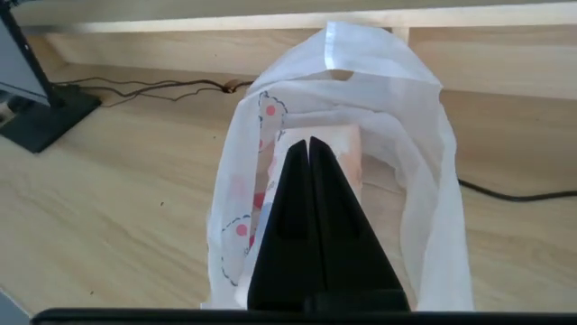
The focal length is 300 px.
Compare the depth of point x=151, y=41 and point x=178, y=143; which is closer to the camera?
Point x=178, y=143
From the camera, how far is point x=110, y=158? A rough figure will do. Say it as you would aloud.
Five hundred seventy-two millimetres
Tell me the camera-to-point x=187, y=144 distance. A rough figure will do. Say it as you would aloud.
Five hundred fifty-one millimetres
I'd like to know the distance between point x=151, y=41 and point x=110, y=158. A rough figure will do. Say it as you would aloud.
Three hundred three millimetres
